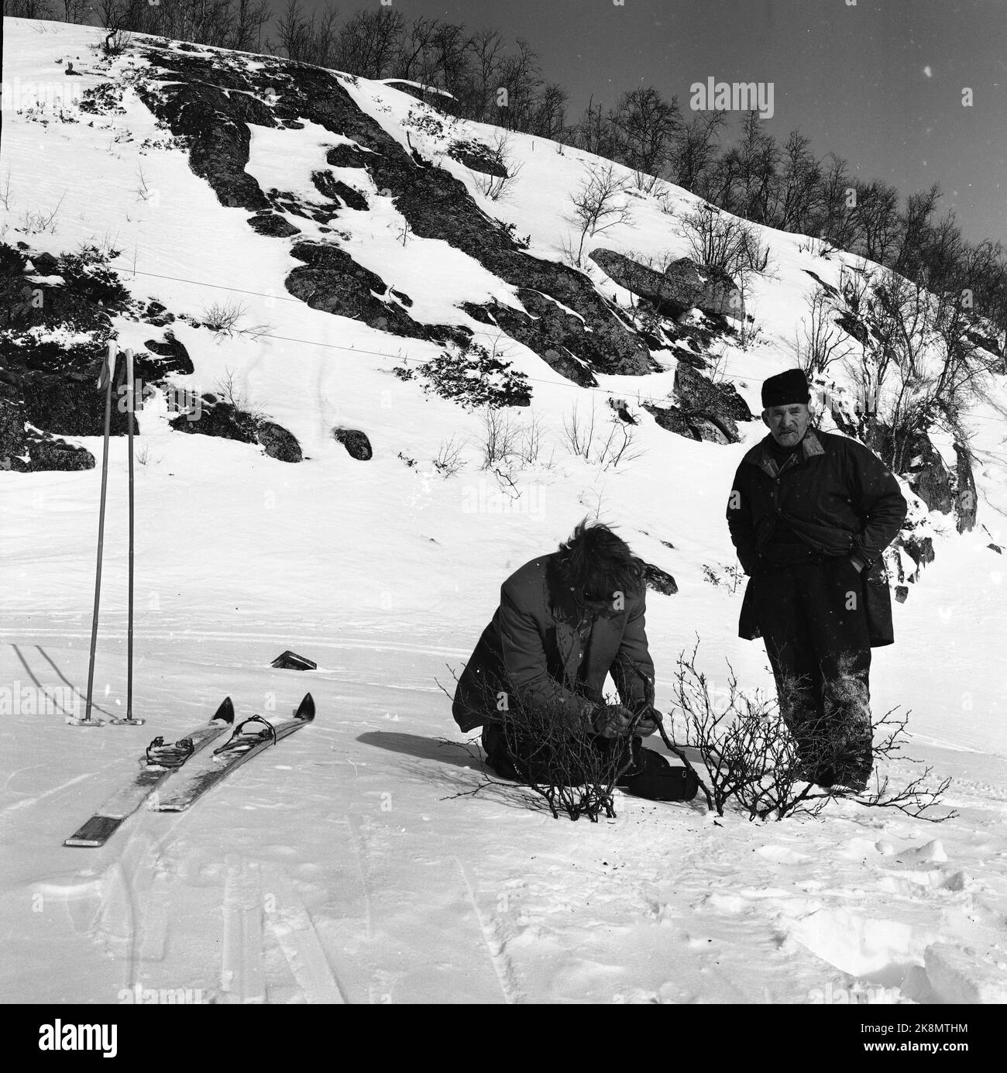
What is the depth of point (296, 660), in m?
7.680
